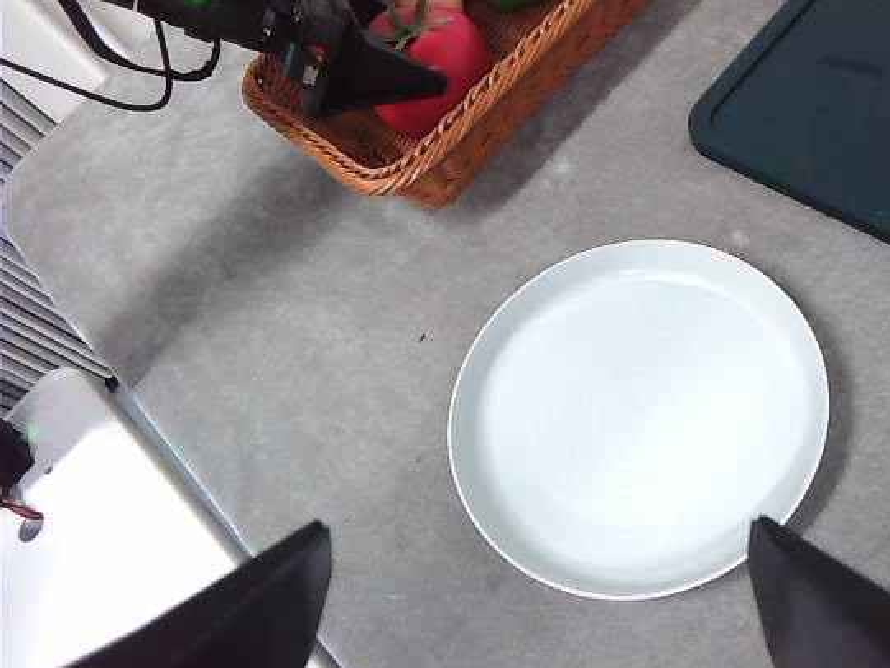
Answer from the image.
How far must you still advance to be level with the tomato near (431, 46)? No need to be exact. Roughly 37 cm
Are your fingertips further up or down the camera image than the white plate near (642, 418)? Down
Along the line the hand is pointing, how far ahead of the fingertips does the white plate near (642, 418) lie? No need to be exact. Roughly 23 cm
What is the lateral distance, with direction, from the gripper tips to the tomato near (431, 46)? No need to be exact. Left: 6 cm
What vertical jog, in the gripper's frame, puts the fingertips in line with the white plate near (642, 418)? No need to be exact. Down: 9 cm
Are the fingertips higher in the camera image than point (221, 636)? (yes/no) Yes
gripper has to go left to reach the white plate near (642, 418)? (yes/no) No
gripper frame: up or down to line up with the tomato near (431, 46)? Up
